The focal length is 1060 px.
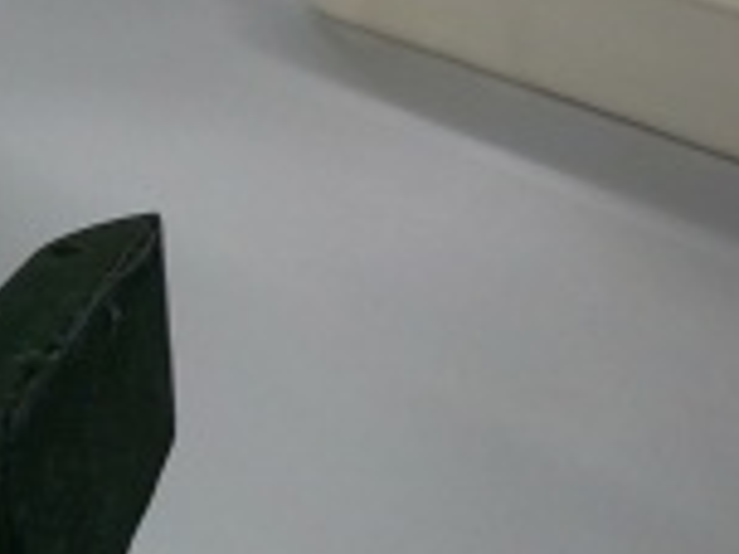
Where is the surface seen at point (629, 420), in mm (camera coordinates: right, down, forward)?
(48, 26, 193)

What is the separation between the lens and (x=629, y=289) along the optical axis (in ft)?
0.694

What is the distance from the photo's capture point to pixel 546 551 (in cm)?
18.0

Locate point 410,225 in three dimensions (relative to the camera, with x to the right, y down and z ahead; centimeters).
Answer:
(0.9, -1.1, 23.1)

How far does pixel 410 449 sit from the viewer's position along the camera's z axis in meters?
0.196

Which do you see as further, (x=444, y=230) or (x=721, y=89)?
(x=444, y=230)

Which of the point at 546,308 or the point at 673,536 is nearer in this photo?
the point at 673,536

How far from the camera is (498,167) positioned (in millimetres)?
239

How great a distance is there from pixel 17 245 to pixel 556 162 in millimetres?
124

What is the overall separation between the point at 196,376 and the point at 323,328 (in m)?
0.027

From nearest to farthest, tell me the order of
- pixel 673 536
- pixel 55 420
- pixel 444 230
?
pixel 55 420 < pixel 673 536 < pixel 444 230

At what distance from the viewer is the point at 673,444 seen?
0.619 ft

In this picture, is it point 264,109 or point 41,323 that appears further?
point 264,109

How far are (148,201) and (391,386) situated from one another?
0.079 m

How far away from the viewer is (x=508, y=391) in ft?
0.659

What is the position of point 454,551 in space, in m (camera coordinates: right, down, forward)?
(0.015, 0.047, 0.182)

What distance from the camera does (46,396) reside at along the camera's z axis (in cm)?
7.2

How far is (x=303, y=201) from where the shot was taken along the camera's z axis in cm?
24.0

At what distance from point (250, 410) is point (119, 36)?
0.132 m

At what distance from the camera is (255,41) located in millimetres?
280

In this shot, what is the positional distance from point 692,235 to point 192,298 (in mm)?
106

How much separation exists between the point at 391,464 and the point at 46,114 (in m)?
0.138

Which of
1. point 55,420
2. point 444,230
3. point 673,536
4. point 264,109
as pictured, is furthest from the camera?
point 264,109
